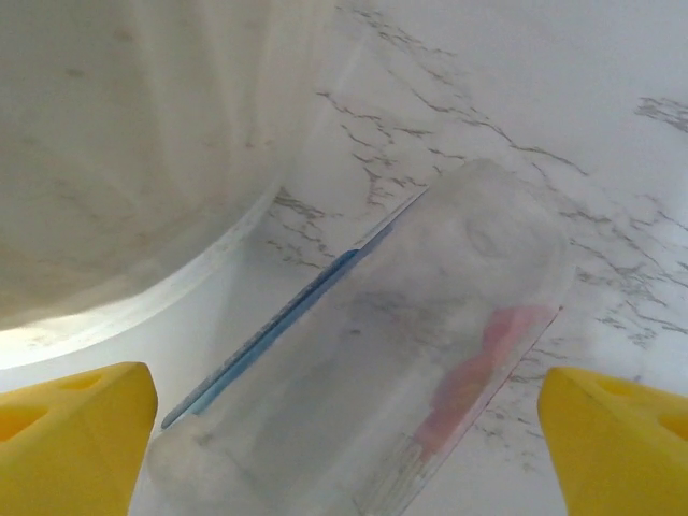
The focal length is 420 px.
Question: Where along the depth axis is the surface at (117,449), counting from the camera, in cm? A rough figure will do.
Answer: 8

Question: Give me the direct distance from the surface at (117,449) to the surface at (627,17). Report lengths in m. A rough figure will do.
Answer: 0.28

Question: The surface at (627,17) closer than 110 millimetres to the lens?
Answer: no

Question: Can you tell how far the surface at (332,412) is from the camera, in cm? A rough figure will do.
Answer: 14

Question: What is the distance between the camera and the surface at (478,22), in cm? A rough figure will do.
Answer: 20

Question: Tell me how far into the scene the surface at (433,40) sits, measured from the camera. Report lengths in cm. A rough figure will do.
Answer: 19

